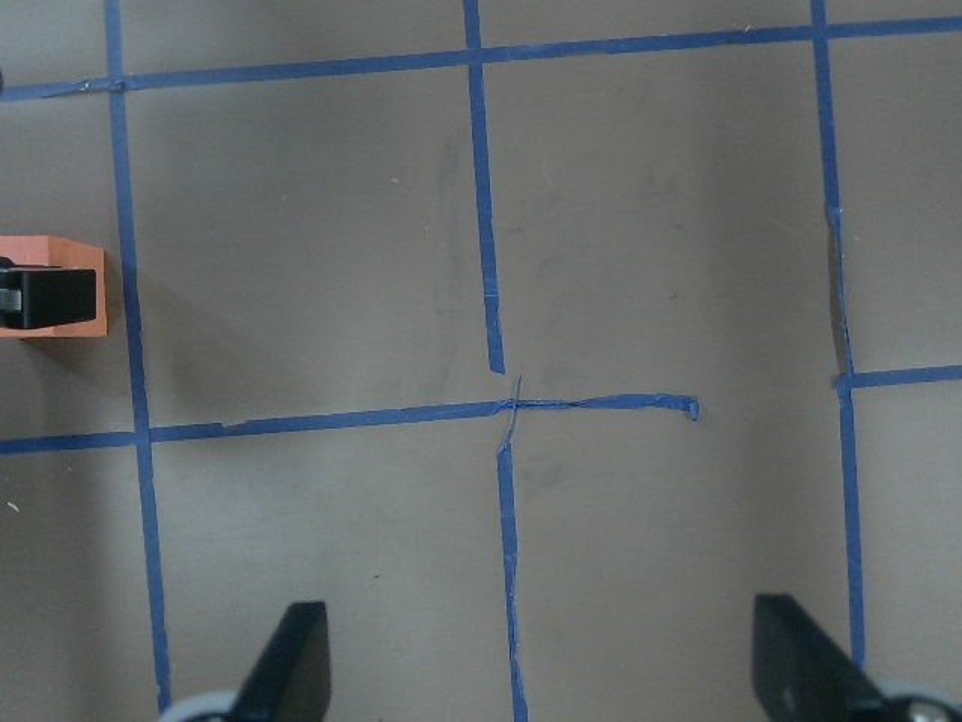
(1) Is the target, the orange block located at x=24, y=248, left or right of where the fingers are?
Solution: left
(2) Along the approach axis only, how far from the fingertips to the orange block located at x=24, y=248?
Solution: 10.0 in
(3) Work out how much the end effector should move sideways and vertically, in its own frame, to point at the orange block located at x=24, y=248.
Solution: left: 11.1 in and up: 3.9 in
